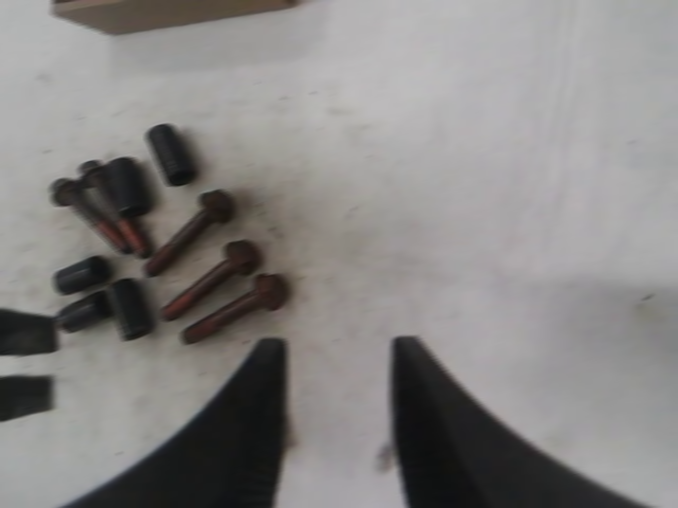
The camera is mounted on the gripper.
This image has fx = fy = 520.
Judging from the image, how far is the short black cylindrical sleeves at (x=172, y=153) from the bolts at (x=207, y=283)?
Just about 7.8 centimetres.
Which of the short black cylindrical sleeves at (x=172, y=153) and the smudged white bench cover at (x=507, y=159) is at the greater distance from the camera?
The short black cylindrical sleeves is the farther one.
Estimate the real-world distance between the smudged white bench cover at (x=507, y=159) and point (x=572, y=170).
It's about 2.6 centimetres.
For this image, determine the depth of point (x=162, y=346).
Depth: 31.7 centimetres.
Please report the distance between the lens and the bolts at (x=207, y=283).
28.9 centimetres from the camera.
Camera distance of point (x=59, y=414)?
35.7 centimetres.
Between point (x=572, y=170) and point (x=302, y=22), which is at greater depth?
Point (x=302, y=22) is further away.
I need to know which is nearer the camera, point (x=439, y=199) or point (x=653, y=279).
Should be point (x=653, y=279).
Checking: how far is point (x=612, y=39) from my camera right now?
Close to 20.8 centimetres.
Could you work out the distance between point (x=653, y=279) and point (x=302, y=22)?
That's roughly 20.7 centimetres.
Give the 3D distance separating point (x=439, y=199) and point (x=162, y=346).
I get 19.1 centimetres.
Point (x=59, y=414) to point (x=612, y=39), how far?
Somewhere around 38.9 centimetres.
